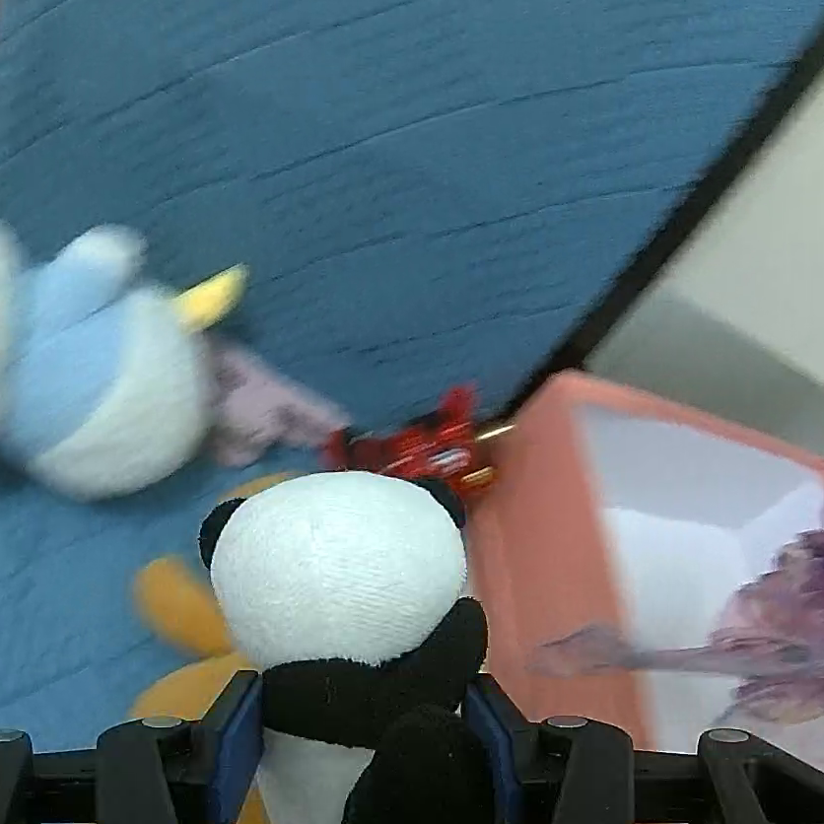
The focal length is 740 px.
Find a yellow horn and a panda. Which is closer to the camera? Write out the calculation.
Yellow horn: at (200, 306), depth ≈ 36.7 cm
Panda: at (336, 577), depth ≈ 12.8 cm
Depths: 12.8 < 36.7
Closer: panda
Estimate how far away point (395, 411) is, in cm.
47.9
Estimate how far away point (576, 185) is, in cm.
34.0
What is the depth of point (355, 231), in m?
0.364
